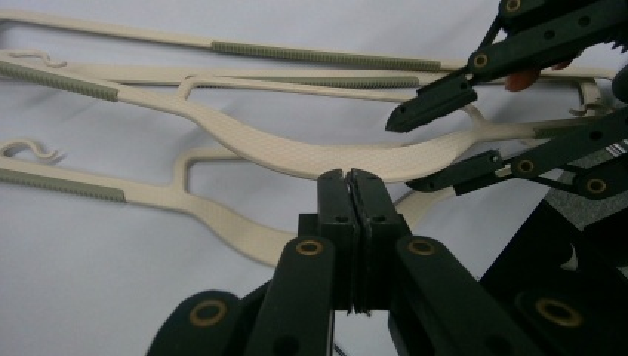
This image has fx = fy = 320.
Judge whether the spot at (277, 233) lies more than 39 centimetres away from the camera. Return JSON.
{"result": false}
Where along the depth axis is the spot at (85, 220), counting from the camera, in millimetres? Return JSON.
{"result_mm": 160}
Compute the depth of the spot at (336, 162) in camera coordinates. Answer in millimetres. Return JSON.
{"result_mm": 109}
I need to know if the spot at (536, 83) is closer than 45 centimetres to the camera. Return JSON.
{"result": true}
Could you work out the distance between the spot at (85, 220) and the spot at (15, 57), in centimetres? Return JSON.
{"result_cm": 11.3}
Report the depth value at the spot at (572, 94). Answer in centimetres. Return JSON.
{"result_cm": 22.9}
